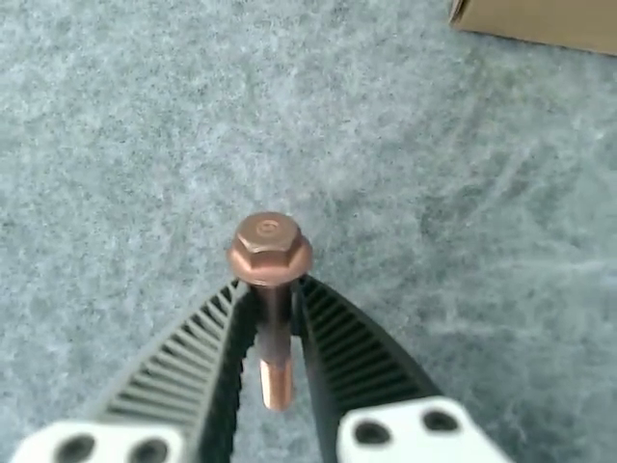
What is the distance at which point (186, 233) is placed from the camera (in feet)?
0.539

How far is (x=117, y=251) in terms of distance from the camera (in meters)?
0.167

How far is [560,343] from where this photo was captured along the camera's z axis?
143 mm

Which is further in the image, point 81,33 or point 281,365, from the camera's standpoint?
point 81,33

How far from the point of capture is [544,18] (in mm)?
152

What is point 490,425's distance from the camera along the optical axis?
14.1cm

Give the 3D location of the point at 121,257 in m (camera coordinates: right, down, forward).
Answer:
(-0.071, 0.008, 0.166)

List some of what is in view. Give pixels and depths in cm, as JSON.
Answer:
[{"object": "copper bolt", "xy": [271, 288], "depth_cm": 11.7}]

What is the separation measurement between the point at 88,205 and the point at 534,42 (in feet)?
0.592

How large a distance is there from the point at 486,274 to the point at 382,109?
70mm

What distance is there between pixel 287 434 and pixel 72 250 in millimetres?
107

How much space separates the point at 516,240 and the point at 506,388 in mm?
49

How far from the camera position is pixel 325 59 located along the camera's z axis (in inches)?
6.62

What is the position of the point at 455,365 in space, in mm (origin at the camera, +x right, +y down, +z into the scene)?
(49, 43, 145)

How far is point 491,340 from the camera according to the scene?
0.145m

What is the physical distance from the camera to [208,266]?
0.528 ft
